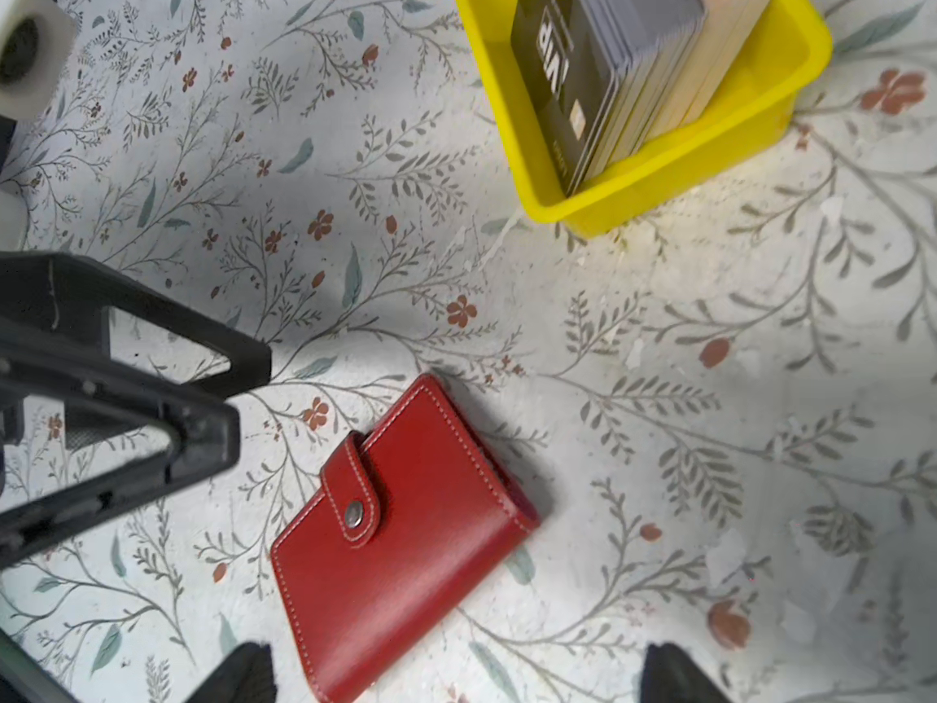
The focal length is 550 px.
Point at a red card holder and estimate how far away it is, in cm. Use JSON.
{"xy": [418, 512], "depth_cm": 20.4}
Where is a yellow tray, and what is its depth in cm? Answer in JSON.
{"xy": [788, 51], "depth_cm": 16.3}
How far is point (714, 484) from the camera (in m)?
0.175
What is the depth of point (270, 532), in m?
0.263
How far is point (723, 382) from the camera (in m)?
0.180
